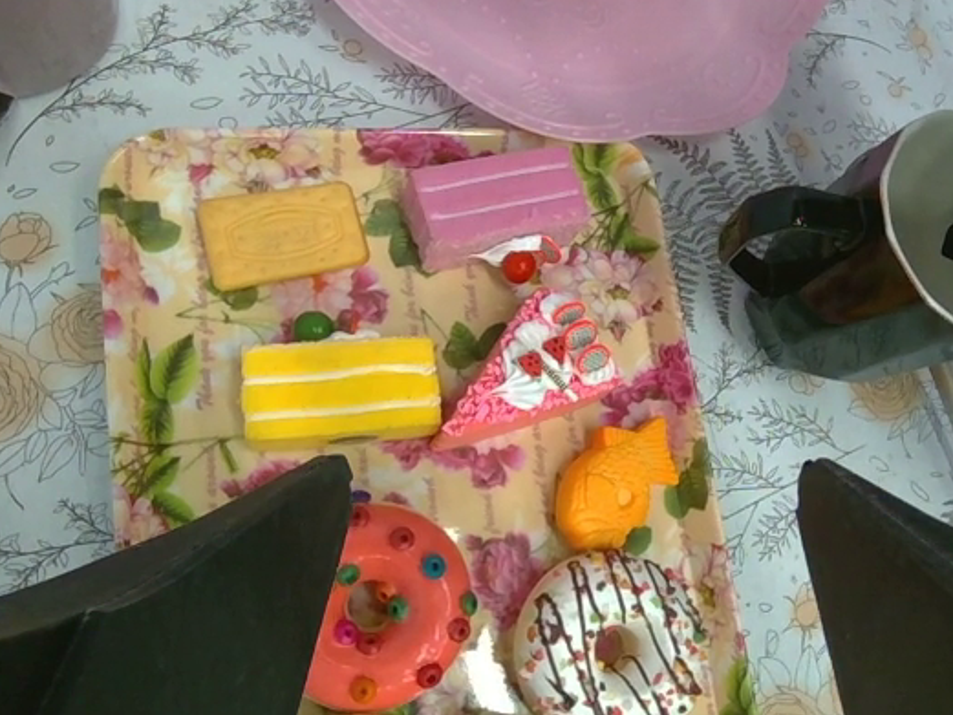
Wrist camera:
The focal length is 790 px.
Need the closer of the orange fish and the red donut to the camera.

red donut

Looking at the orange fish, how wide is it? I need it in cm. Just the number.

3.4

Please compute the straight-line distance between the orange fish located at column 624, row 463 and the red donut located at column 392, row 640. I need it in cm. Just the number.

10.6

